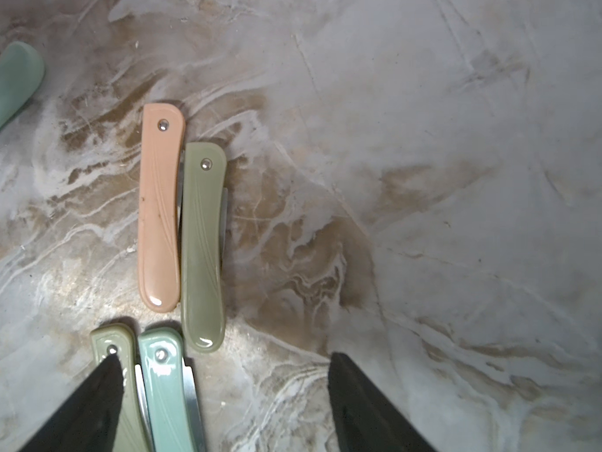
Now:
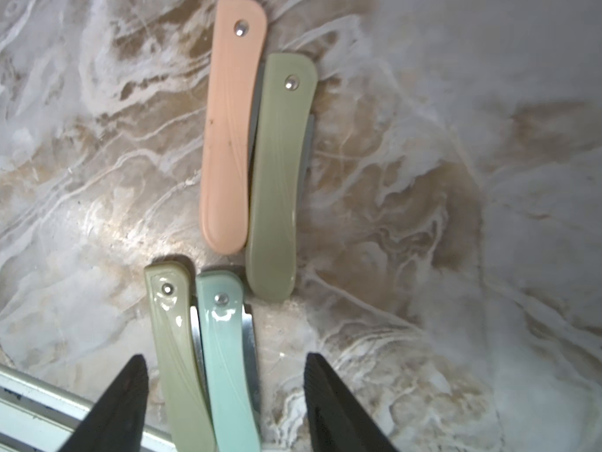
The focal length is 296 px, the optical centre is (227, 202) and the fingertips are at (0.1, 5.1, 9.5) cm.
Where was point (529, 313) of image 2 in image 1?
[425, 339]
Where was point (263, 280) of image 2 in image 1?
[197, 334]
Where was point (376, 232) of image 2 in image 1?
[291, 280]
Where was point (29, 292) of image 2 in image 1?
out of view
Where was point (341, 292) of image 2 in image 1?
[268, 336]
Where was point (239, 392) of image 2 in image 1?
[183, 446]
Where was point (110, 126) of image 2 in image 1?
[59, 206]
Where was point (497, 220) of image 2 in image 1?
[384, 262]
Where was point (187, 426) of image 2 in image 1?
out of view
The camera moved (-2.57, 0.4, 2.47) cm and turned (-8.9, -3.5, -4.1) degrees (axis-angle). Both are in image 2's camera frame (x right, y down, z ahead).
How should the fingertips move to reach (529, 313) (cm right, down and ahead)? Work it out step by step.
Same point in image 1: (425, 339)
Lens distortion: small
Without the rotation = (425, 339) rotated by (8.9, 3.5, 4.1) degrees = (430, 305)
Shift in x = 430 - 529 = -99 px
Pixels from centre = 430 - 227 = 203 px
Depth = (focal length * move right - pixels from centre * move ahead) / shift = (296 * (-2.57) - 203 * 2.47) / (-99) = (-760.72 - 501.41) / (-99) = -1262.13 / (-99) = 12.7 cm
Right of the camera ~ 13.0 cm
Down from the camera ~ 4.5 cm
Offset = (right, down, depth) - fingertips = (13.0, 4.5, 12.7) - (0.1, 5.1, 9.5) = (12.9, -0.6, 3.2) cm
Would the fingertips close on that exact spot? no
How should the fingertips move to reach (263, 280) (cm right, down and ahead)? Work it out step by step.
Same point in image 1: (197, 334)
Lens distortion: small
Without the rotation = (197, 334) rotated by (8.9, 3.5, 4.1) degrees = (209, 280)
Shift in x = 209 - 263 = -54 px
Pixels from centre = 209 - 227 = -18 px
Depth = (focal length * move right - pixels from centre * move ahead) / shift = (296 * (-2.57) - (-18) * 2.47) / (-54) = (-760.72 - (-44.46)) / (-54) = -716.26 / (-54) = 13.3 cm
Right of the camera ~ 1.7 cm
Down from the camera ~ 3.3 cm
Offset = (right, down, depth) - fingertips = (1.7, 3.3, 13.3) - (0.1, 5.1, 9.5) = (1.6, -1.8, 3.8) cm
Would the fingertips close on that exact spot? no
